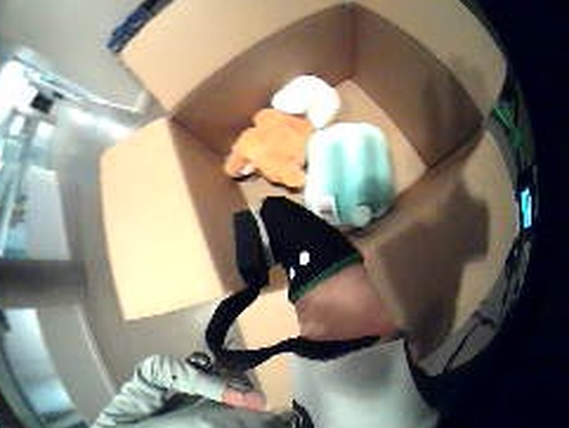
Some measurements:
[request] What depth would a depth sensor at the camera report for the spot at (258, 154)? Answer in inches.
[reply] 8.8 in
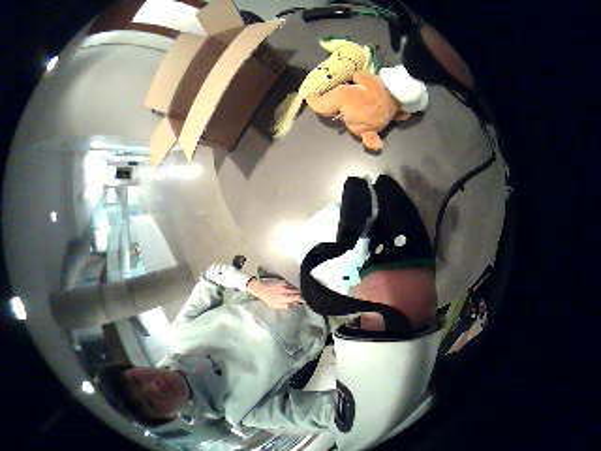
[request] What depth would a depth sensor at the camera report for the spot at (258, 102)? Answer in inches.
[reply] 12.3 in
